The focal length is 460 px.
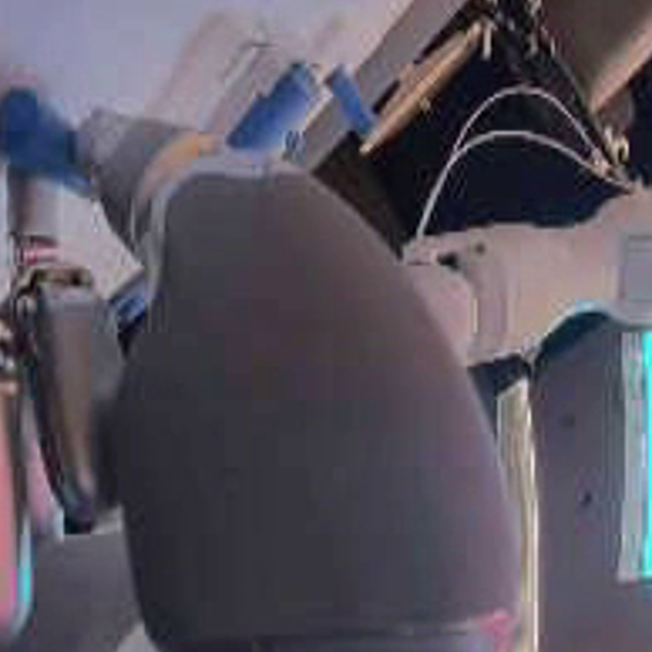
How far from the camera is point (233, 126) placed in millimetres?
193

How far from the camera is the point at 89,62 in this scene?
0.103 meters

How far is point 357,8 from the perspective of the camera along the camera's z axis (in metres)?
0.258

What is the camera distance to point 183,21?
126 mm

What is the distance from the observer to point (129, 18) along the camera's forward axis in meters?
0.103

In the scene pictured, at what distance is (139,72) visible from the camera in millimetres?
128

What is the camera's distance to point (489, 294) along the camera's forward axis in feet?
1.519

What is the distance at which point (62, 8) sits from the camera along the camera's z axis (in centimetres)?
8.0

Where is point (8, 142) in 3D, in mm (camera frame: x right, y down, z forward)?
(-78, -38, 90)

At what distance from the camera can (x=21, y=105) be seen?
89mm
